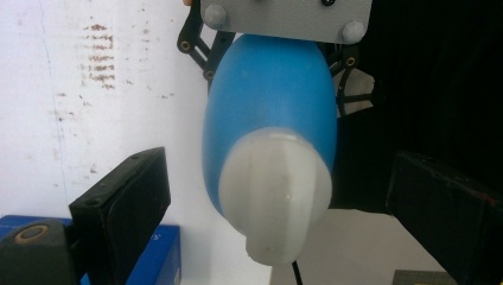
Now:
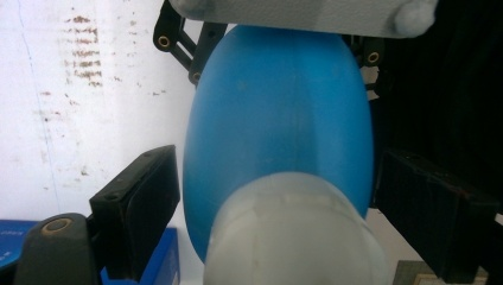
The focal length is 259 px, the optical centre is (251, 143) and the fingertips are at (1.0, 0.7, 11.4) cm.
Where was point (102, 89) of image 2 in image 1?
[114, 92]
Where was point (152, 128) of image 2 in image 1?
[159, 129]
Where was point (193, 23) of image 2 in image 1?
[209, 31]
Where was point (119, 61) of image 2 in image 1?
[131, 65]
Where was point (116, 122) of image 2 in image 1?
[126, 123]
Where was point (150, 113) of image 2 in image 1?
[158, 115]
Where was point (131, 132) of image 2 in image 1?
[139, 132]
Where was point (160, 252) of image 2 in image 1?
[163, 248]
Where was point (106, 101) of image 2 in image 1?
[117, 103]
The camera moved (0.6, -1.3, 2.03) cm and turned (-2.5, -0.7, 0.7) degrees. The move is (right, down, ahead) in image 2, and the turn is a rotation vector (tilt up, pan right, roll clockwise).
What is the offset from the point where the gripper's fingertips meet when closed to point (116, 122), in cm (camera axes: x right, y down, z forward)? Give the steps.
Same point in image 1: (126, 123)
Lens distortion: small
Without the rotation = (126, 123) rotated by (2.5, 0.7, -0.7) degrees = (129, 113)
Disparity in x = 129 - 116 = 13 px
Pixels from centre = 129 - 251 = -122 px
Depth = (focal length * move right - pixels from centre * move ahead) / disparity = (259 * 0.6 - (-122) * 2.03) / 13 = (155.4 - (-247.66)) / 13 = 403.06 / 13 = 31.0 cm
Right of the camera = (x - centre x) * depth / focal length = (116 - 251) * 31.0 / 259 = -16.2 cm
Down from the camera = (y - centre y) * depth / focal length = (122 - 143) * 31.0 / 259 = -2.5 cm
From the fingertips = (right, down, depth) - fingertips = (-16.2, -2.5, 31.0) - (1.0, 0.7, 11.4) = (-17.2, -3.2, 19.6) cm
If I closed now, would that point be between the fingertips? no
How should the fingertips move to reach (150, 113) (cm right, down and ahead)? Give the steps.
Same point in image 1: (158, 115)
Lens distortion: small
Without the rotation = (158, 115) rotated by (2.5, 0.7, -0.7) degrees = (161, 105)
Disparity in x = 161 - 150 = 11 px
Pixels from centre = 161 - 251 = -90 px
Depth = (focal length * move right - pixels from centre * move ahead) / disparity = (259 * 0.6 - (-90) * 2.03) / 11 = (155.4 - (-182.7)) / 11 = 338.1 / 11 = 30.7 cm
Right of the camera = (x - centre x) * depth / focal length = (150 - 251) * 30.7 / 259 = -12.0 cm
Down from the camera = (y - centre y) * depth / focal length = (113 - 143) * 30.7 / 259 = -3.6 cm
From the fingertips = (right, down, depth) - fingertips = (-12.0, -3.6, 30.7) - (1.0, 0.7, 11.4) = (-13.0, -4.3, 19.3) cm
If I closed now, would that point be between the fingertips? no
